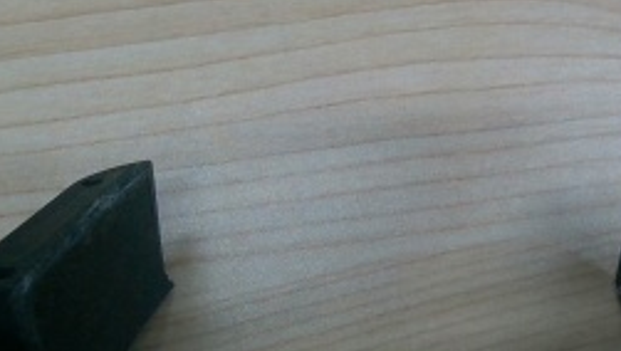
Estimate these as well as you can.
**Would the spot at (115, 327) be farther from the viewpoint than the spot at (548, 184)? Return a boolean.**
false

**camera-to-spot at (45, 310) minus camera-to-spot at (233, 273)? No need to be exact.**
-0.04 metres

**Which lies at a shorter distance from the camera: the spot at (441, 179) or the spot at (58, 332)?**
the spot at (58, 332)

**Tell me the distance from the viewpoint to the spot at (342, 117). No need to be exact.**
0.12 metres

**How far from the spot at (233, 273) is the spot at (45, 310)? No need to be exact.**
0.04 metres

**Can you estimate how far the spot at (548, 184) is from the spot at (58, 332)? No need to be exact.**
0.09 metres

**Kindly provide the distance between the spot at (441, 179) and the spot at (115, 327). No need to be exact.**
0.07 metres

